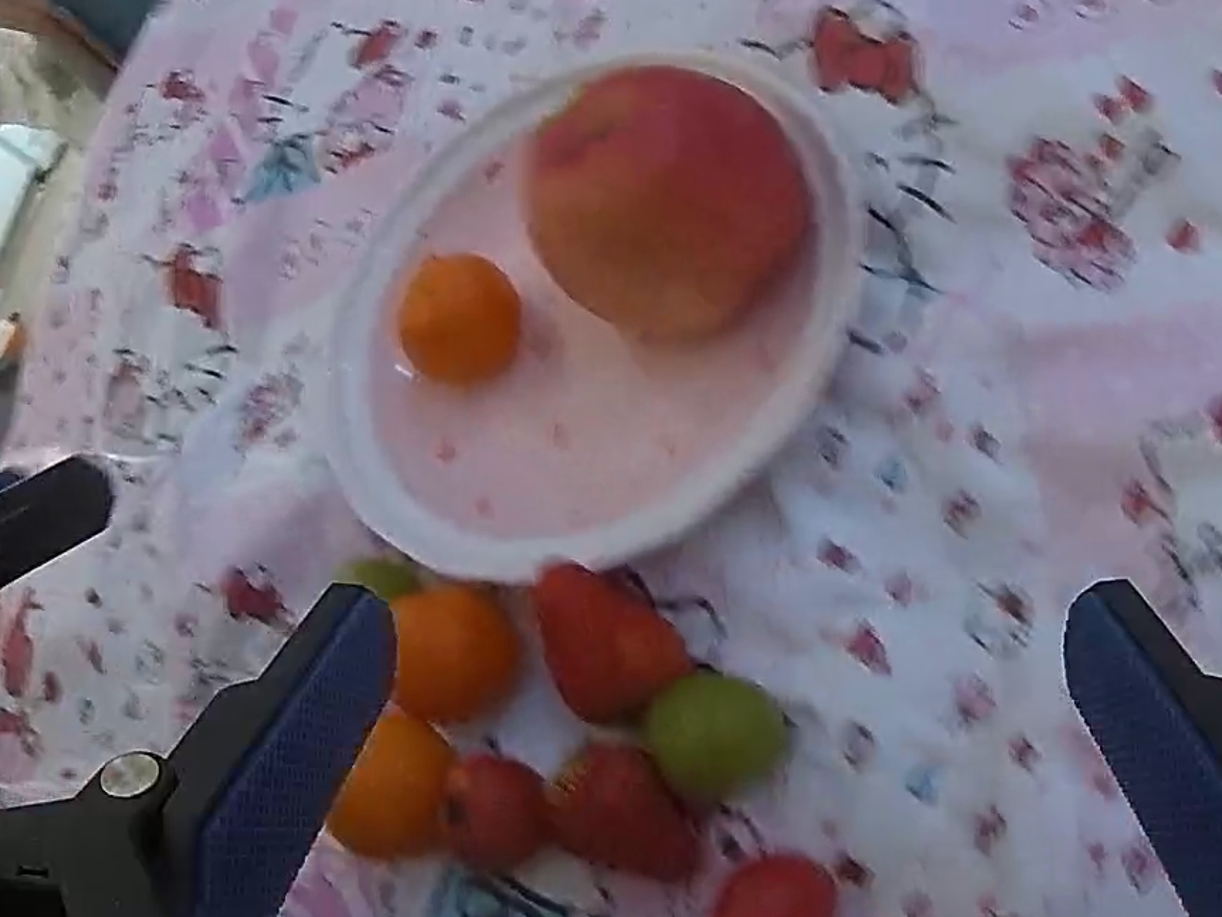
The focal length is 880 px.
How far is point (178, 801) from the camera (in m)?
0.06
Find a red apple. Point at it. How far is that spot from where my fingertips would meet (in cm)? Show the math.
Where the fingertips would meet: pixel (735, 590), depth ≈ 12.9 cm
Red apple: pixel (664, 183), depth ≈ 22.8 cm
Forward = object depth − fingertip depth = 22.8 − 12.9 = 9.9 cm
Right of the fingertips ≈ -1.8 cm
Down from the fingertips ≈ -8.0 cm
Total distance = √(forward² + right² + down²) = √(9.9² + (-1.8)² + (-8.0)²) = 12.9 cm
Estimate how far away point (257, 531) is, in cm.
28.3
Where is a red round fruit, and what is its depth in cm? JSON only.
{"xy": [775, 907], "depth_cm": 16.1}
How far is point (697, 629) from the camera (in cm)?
22.7
